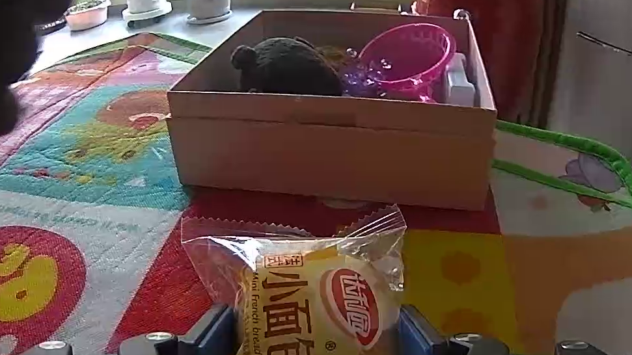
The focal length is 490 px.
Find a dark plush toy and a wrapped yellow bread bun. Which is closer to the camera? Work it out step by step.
Dark plush toy: at (286, 67), depth ≈ 31.6 cm
Wrapped yellow bread bun: at (312, 320), depth ≈ 11.9 cm
Compare the depths: 11.9 < 31.6
Closer to the camera: wrapped yellow bread bun
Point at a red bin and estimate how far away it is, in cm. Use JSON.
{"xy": [488, 21], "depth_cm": 79.6}
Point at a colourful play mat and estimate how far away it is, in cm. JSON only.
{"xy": [45, 216], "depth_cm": 29.4}
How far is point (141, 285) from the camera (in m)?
0.24
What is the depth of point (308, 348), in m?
0.12
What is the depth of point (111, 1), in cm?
300.9
